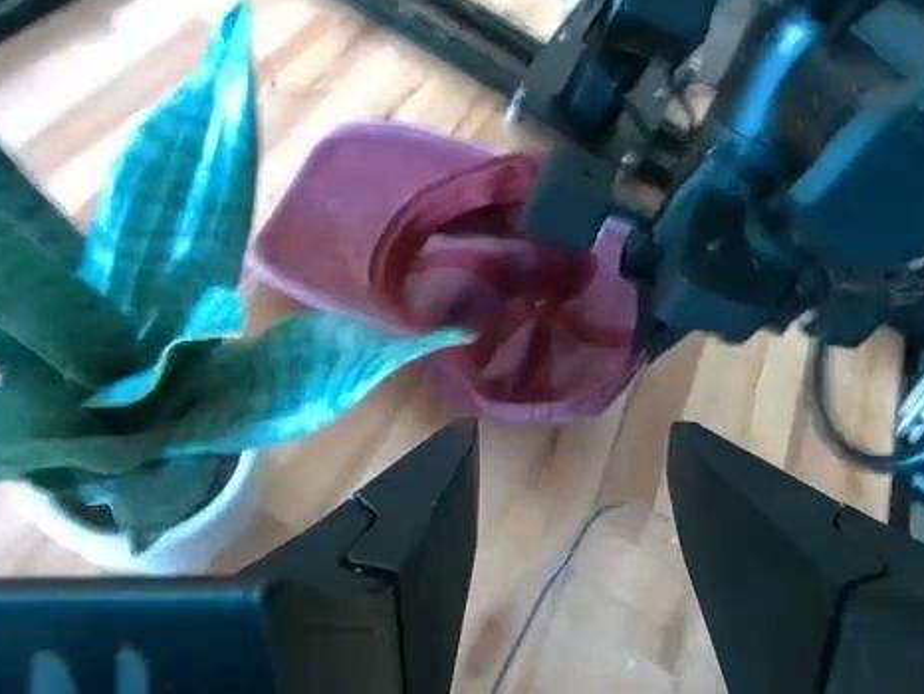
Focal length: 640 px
How far do the arm's fingertips sit from the red hat near (488, 278)? Use cm. Answer: 35.1 cm from the fingertips.
